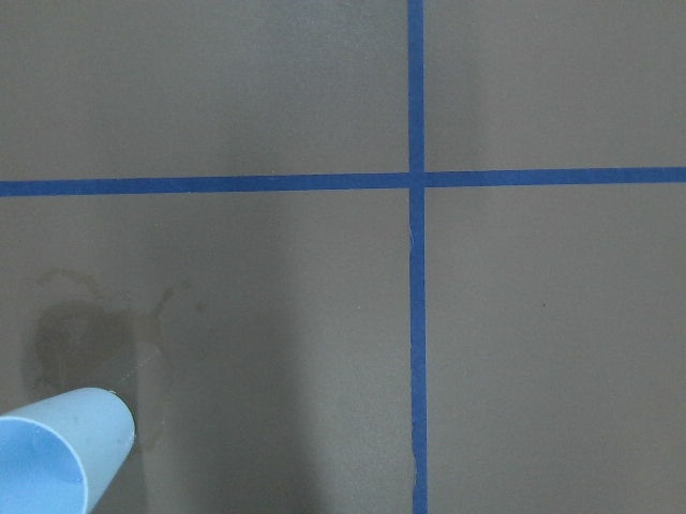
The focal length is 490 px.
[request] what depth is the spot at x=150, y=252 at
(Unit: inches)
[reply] Roughly 12.8 inches
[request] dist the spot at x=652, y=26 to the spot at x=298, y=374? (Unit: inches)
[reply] Roughly 12.7 inches
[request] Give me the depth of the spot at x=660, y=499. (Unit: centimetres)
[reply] Roughly 33.5 centimetres
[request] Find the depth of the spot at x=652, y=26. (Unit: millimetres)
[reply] Roughly 317 millimetres
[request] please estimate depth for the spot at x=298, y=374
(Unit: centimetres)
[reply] Roughly 32.9 centimetres
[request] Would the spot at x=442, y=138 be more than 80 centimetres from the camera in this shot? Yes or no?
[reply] No
